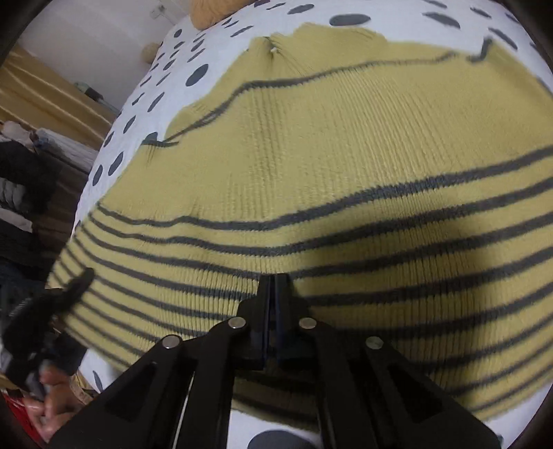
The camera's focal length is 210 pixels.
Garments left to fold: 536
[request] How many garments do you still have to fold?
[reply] I still have 536 garments to fold.
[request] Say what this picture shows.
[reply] It shows a black gripper over a yellow knit with dark stripes, lying on a white cloth with dark spots.
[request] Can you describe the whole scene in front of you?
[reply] A yellow knitted fabric with dark stripes is spread over a white surface patterned with dark spots. My black gripper reaches in from the bottom of the view, and part of another dark mechanical device shows at the left edge. Some blurry items and a rounded tan object are in the background at the top left.
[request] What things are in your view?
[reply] Striped yellow knit fabric, spotted white cloth, black gripper, dark device at left, rounded tan object.
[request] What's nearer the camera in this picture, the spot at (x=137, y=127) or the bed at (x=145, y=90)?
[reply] The spot at (x=137, y=127).
